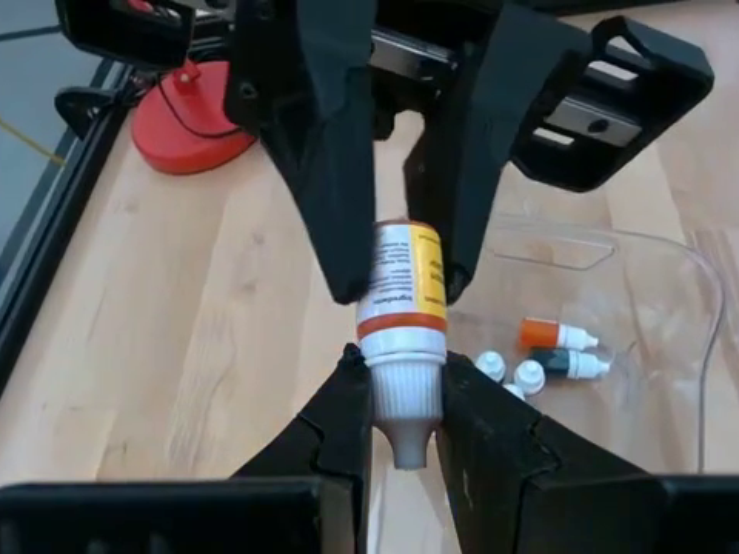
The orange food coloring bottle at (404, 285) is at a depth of 10.0 cm.
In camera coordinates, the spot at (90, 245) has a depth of 45.9 cm.
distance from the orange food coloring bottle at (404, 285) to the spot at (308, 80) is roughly 5.0 cm
